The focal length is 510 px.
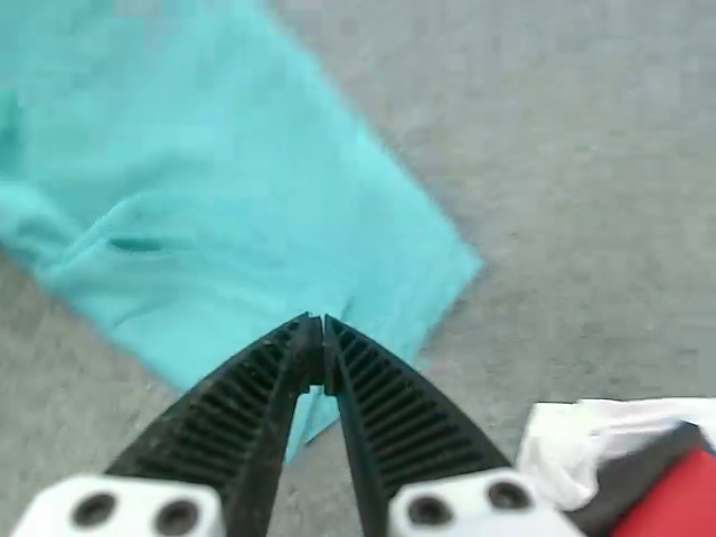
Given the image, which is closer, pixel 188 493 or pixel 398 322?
pixel 188 493

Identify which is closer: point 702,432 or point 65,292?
point 65,292

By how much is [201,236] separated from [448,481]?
0.556ft

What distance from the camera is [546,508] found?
0.07 m

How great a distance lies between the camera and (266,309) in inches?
9.09

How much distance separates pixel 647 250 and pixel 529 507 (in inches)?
8.53

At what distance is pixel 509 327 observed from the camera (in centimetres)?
24.9

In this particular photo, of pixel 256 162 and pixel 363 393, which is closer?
pixel 363 393

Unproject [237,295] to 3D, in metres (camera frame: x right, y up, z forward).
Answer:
(-0.051, -0.015, 0.228)

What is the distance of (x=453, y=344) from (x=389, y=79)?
0.13 meters

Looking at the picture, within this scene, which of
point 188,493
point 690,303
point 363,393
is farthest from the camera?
point 690,303

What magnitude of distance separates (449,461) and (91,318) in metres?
0.19

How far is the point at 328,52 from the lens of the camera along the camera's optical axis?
0.21m

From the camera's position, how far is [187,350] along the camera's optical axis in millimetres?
230

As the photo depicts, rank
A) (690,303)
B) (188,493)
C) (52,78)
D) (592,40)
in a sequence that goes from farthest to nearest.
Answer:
(690,303) > (592,40) > (52,78) > (188,493)

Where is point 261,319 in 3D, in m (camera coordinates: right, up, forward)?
(-0.041, -0.026, 0.232)

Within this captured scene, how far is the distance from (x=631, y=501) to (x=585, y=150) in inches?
6.39

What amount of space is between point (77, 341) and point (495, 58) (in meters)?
0.22

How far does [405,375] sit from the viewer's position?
0.11 meters

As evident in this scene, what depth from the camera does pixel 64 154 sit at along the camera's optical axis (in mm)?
208

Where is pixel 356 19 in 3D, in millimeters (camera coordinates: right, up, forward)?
(2, 100, 212)

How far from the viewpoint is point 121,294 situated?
8.74 inches

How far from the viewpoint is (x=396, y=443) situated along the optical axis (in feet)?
0.30
